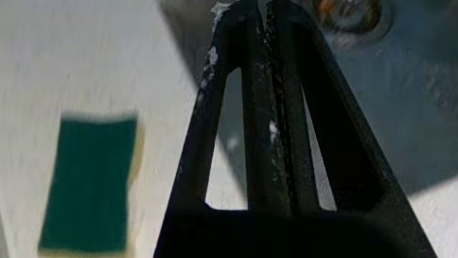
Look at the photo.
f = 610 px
**Question:** open gripper how much for the green sponge at (89, 184)? Answer in a sentence.
**Answer:** In reality, the green sponge at (89, 184) is 2.2 inches wide.

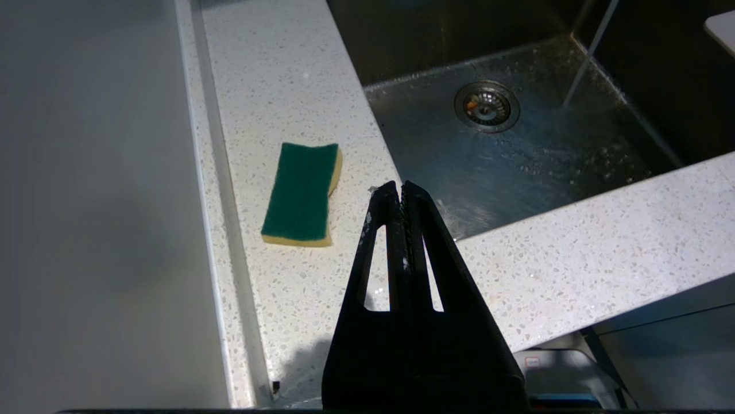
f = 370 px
**Question:** open gripper how much for the green-and-yellow sponge at (303, 192)? Answer in a sentence.
**Answer:** In reality, the green-and-yellow sponge at (303, 192) is 2.3 inches wide.

